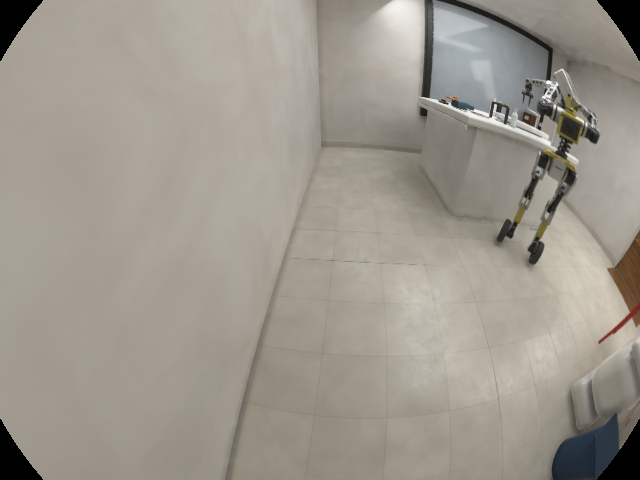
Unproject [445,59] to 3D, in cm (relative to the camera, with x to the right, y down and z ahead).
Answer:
(163.7, -235.5, 185.8)

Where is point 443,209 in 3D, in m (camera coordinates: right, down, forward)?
(1.131, -0.279, 1.793)

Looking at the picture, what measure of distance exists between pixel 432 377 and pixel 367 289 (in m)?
0.604

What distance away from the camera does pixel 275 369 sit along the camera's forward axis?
0.878 meters

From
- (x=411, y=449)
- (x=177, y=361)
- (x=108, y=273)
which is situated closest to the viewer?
(x=108, y=273)

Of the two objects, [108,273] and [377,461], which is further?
[377,461]

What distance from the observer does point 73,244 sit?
0.179 m

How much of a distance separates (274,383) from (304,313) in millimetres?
399

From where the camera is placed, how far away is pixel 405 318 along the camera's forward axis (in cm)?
105.1

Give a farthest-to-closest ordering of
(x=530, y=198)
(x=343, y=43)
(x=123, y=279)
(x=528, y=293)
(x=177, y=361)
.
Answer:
(x=343, y=43)
(x=530, y=198)
(x=528, y=293)
(x=177, y=361)
(x=123, y=279)

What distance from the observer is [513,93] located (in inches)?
72.15

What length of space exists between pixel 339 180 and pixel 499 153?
5.114ft

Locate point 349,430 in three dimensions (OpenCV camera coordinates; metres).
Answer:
(0.120, 0.776, 0.658)

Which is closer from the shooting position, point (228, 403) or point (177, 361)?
point (177, 361)

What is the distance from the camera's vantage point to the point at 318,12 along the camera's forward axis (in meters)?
1.731

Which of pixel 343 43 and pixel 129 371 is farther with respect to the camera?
pixel 343 43

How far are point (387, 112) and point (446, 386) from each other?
10.107ft

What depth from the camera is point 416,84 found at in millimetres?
2248

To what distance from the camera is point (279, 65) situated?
3.156 feet

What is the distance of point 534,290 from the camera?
1.044 meters

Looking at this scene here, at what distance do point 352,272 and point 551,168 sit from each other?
1553mm

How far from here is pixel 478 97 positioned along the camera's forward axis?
2078 mm

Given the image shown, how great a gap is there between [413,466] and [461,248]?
1.426 meters
